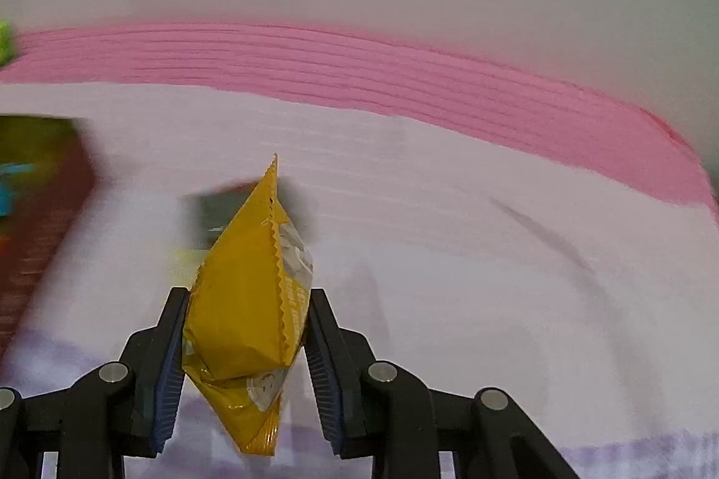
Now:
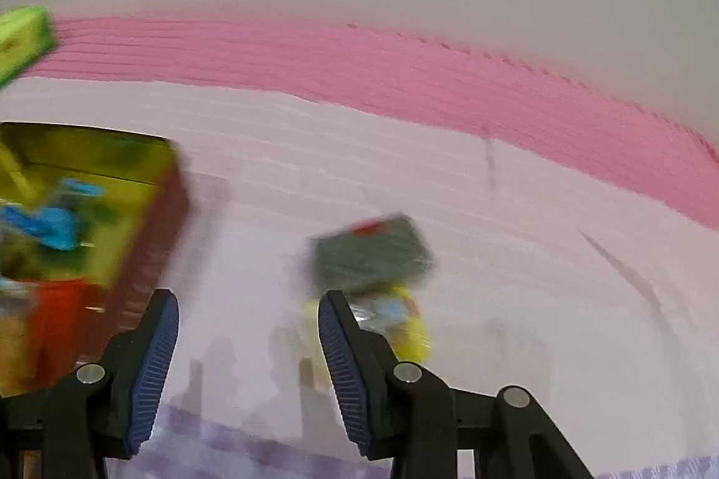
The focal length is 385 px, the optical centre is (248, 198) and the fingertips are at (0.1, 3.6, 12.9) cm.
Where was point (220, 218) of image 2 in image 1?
[123, 189]
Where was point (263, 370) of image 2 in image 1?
[139, 311]
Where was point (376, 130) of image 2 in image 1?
[279, 111]
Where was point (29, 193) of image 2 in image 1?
out of view
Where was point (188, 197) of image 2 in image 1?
[95, 172]
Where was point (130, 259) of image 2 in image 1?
[33, 219]
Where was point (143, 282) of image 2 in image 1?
[42, 236]
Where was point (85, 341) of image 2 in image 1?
out of view
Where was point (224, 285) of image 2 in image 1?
[115, 241]
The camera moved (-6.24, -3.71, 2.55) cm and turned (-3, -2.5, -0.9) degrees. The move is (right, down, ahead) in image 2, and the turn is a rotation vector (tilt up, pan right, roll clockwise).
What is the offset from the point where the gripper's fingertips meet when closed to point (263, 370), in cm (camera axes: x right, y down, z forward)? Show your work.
In image 1: (139, 311)
Lens distortion: too large to triangulate
Estimated depth ≈ 19.0 cm
Right of the camera ≈ 0.8 cm
Down from the camera ≈ 9.1 cm
From the fingertips = (right, down, depth) - fingertips = (0.8, 9.1, 19.0) - (0.1, 3.6, 12.9) = (0.7, 5.5, 6.1) cm
Between the fingers? no
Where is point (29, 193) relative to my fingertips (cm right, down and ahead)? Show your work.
In image 1: out of view, so can't triangulate
Estimated depth ≈ 28.0 cm
Right of the camera ≈ -18.0 cm
Down from the camera ≈ -0.5 cm
From the fingertips = (right, down, depth) - fingertips = (-18.0, -0.5, 28.0) - (0.1, 3.6, 12.9) = (-18.1, -4.1, 15.1) cm
Between the fingers? no
